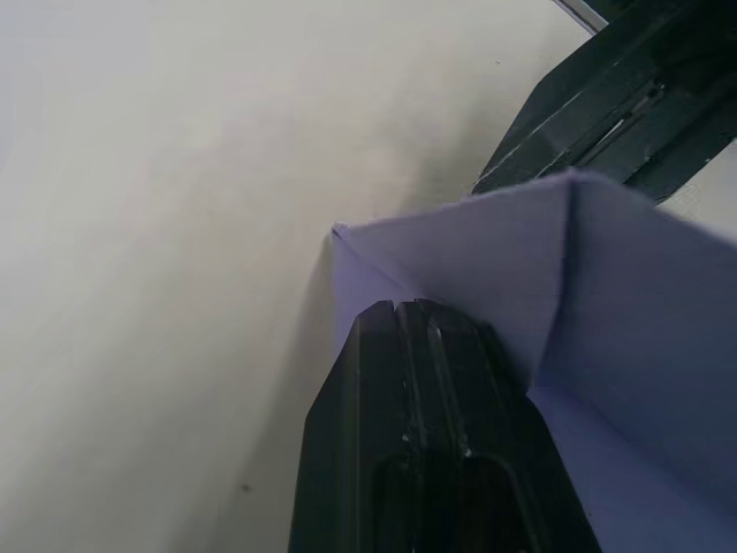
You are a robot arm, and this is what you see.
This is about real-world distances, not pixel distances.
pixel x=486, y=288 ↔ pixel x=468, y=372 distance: 0.6 in.
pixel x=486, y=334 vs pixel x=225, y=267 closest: Pixel x=486, y=334.
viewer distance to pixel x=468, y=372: 2.5 in.
